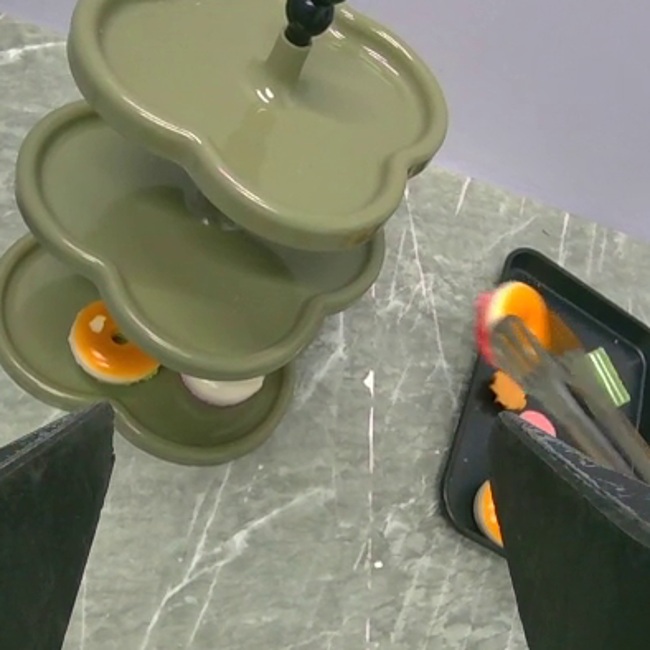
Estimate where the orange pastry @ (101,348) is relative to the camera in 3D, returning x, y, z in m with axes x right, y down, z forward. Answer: (-0.164, 0.002, 0.475)
